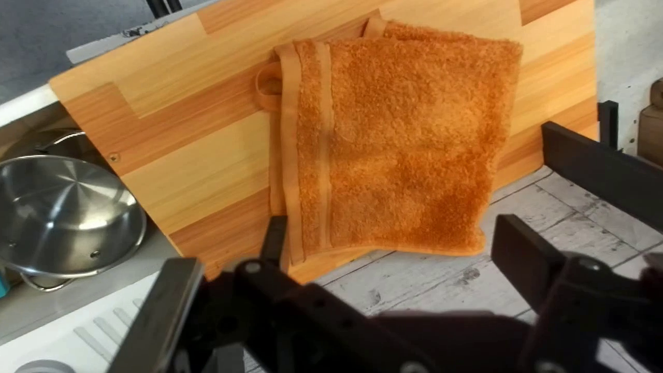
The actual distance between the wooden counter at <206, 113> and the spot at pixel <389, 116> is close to 13.7 centimetres.
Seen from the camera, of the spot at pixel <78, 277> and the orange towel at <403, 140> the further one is the spot at pixel <78, 277>.
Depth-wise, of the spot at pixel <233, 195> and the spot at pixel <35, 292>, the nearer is the spot at pixel <233, 195>.
